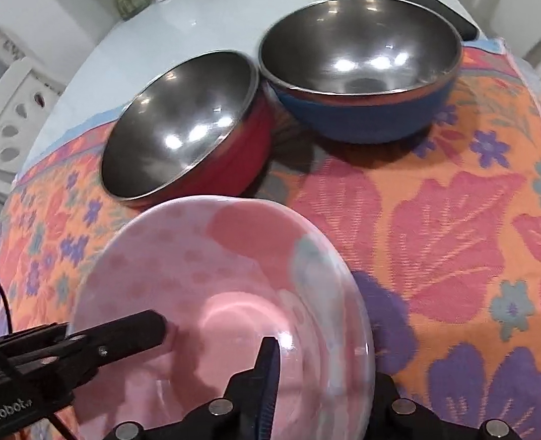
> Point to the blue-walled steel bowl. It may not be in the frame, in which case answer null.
(360, 62)
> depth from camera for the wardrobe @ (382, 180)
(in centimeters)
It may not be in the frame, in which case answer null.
null
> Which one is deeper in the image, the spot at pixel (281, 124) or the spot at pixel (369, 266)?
The spot at pixel (281, 124)
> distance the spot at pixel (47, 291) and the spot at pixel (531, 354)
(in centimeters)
39.2cm
